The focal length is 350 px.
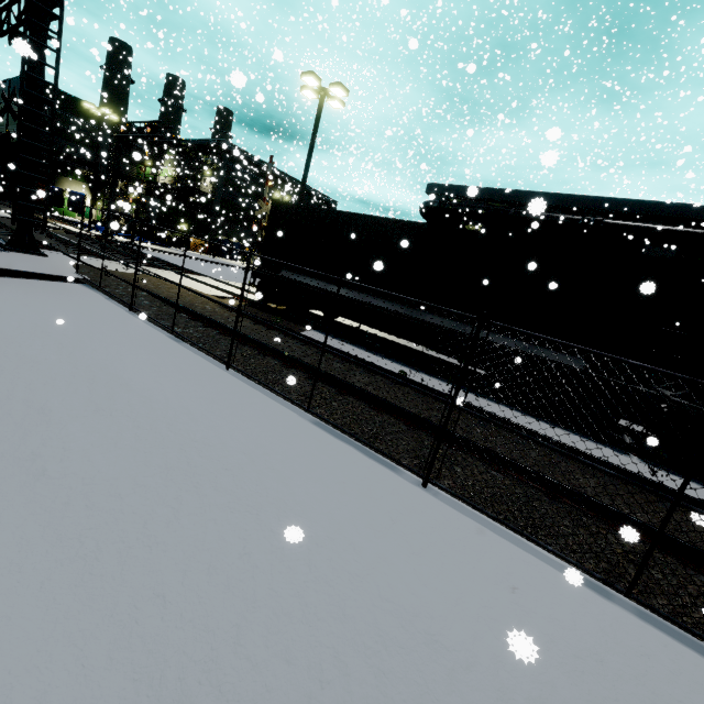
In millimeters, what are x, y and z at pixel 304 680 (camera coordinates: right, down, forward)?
(-290, 1993, 2137)

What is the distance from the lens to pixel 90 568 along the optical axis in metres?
2.62

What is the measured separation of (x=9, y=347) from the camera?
5.50 metres

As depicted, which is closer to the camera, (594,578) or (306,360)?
(594,578)

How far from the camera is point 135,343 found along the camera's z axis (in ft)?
21.9

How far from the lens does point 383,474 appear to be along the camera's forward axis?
4395 millimetres

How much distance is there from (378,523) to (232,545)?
138cm

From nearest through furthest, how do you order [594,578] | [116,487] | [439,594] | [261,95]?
[439,594]
[116,487]
[594,578]
[261,95]

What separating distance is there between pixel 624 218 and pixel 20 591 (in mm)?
28342

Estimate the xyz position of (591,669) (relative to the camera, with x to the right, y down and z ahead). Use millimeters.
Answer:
(1719, 2280, 2529)

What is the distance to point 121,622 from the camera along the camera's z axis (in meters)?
2.32

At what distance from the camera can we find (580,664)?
254 centimetres

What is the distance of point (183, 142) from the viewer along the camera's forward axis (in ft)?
162

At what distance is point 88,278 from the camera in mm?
10656

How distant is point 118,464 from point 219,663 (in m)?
2.19

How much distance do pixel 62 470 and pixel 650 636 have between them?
217 inches

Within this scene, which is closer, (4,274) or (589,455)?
(589,455)

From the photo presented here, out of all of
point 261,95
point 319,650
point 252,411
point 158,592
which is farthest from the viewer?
point 261,95

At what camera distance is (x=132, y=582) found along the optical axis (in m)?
2.56

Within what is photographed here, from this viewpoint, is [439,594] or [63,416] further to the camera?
[63,416]

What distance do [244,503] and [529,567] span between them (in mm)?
2814

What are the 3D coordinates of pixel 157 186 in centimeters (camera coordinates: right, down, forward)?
(-3077, -2623, 5578)

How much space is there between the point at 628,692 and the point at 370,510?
2.22 m
